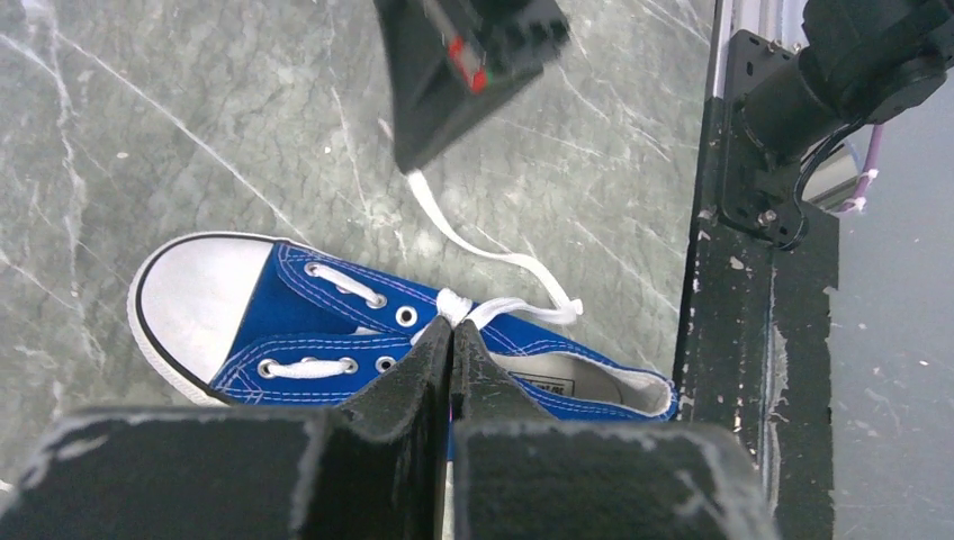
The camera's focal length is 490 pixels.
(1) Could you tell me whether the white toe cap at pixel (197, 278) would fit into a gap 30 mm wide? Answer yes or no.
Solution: No.
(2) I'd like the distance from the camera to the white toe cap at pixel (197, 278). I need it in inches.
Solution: 8.4 in.
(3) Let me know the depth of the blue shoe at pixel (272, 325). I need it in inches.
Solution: 8.5 in.
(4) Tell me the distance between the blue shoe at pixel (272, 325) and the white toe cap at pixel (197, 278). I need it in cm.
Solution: 3.9 cm.
